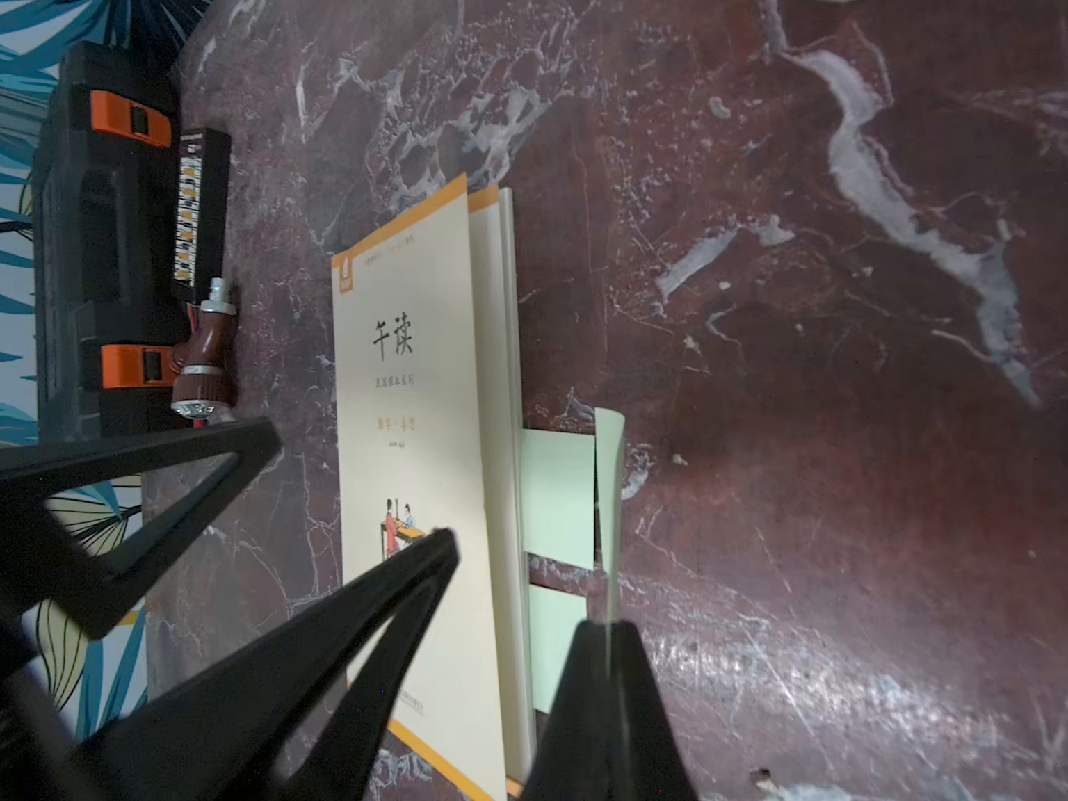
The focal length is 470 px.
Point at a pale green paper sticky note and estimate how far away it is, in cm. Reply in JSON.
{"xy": [556, 455], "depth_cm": 20.4}
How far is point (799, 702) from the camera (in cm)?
15.0
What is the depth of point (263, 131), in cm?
37.4
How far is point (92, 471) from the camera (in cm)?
14.1
